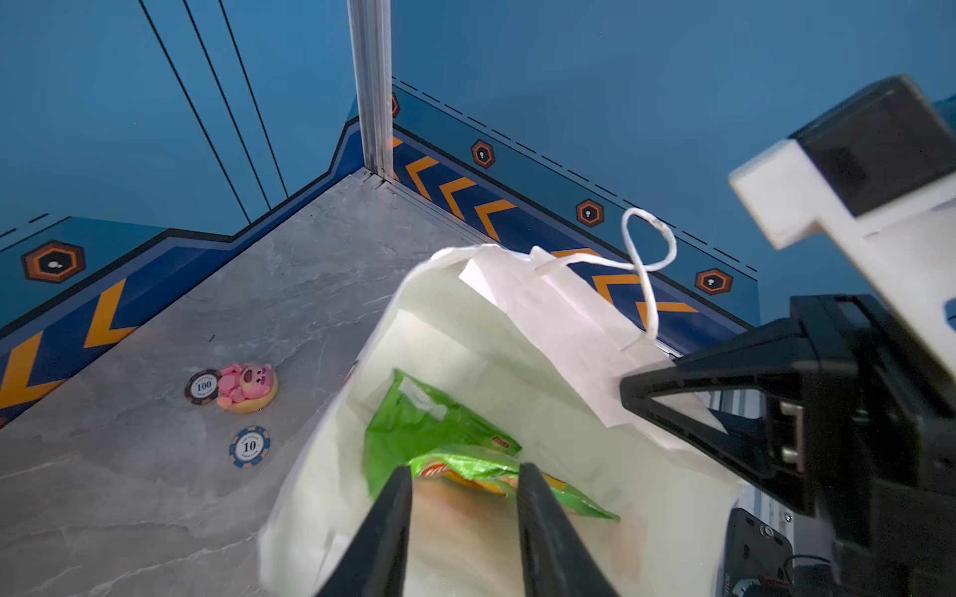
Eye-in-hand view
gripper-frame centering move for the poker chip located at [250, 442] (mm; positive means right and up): -240, -223
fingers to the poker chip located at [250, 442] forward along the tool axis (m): 0.21
